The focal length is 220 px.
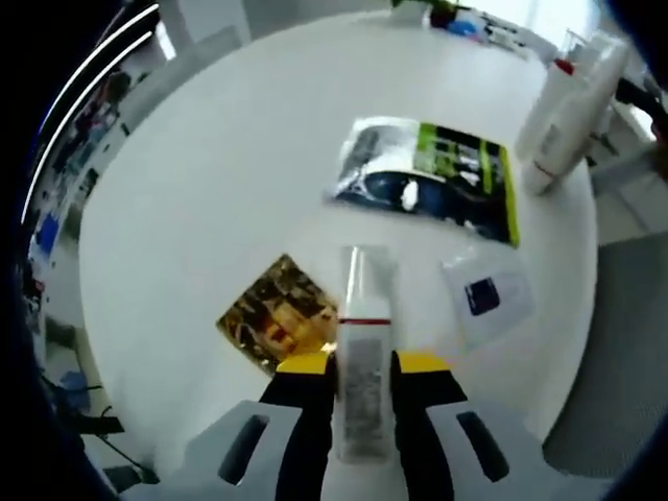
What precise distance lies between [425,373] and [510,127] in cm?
29.1

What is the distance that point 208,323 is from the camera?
135mm

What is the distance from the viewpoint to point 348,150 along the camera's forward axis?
17.9cm

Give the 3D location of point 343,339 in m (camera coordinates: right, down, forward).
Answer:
(-0.006, 0.041, 0.105)

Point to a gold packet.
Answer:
(276,324)

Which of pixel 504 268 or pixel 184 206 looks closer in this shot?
pixel 504 268

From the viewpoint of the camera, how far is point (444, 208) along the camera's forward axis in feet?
0.497

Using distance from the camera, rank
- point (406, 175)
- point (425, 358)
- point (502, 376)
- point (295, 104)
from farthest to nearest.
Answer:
point (295, 104) → point (406, 175) → point (502, 376) → point (425, 358)

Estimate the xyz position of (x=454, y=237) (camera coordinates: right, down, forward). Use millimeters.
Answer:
(69, -14, 144)

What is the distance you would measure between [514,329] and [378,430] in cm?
11.1

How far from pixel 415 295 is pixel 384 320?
0.034 m

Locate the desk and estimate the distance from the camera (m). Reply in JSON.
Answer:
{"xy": [209, 197], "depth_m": 0.177}

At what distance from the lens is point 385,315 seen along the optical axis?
0.111 meters

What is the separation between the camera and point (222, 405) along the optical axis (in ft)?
0.368

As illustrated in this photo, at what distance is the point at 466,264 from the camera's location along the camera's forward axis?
13.7cm

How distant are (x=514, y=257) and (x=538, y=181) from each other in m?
0.081

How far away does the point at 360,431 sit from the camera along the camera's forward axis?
0.082 m

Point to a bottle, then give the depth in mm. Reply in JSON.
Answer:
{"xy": [364, 365], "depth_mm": 99}

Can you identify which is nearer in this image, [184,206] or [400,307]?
[400,307]

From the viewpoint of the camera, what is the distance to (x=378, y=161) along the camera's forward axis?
17.0 cm
